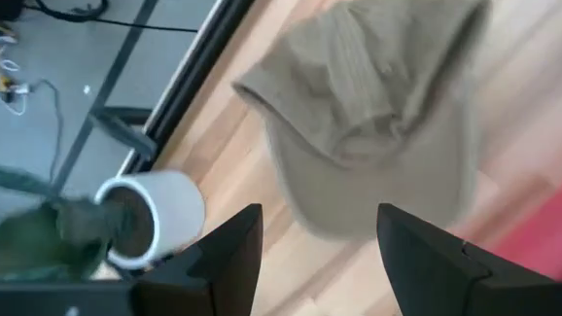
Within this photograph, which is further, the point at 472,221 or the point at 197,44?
the point at 197,44

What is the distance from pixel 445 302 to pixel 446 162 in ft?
0.70

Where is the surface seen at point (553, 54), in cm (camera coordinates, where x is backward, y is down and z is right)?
(-23.5, -8.0, 21.1)

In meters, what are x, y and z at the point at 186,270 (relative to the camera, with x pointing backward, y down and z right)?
(-0.063, 0.023, -0.019)

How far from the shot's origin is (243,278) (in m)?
0.08

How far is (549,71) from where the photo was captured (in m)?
0.24

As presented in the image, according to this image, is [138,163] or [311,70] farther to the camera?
[138,163]

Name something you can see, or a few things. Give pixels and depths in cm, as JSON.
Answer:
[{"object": "cap", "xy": [378, 115], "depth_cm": 26.8}]

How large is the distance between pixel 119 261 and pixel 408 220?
0.35 m

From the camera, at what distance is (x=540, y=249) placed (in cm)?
25.2

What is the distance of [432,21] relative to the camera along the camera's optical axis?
0.852 feet

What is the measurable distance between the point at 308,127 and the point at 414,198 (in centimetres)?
11.3

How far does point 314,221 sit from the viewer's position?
0.29 m

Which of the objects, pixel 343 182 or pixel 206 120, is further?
pixel 206 120

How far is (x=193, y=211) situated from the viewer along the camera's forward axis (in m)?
0.36

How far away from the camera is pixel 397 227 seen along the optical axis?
86mm

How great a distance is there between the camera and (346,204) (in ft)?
0.97
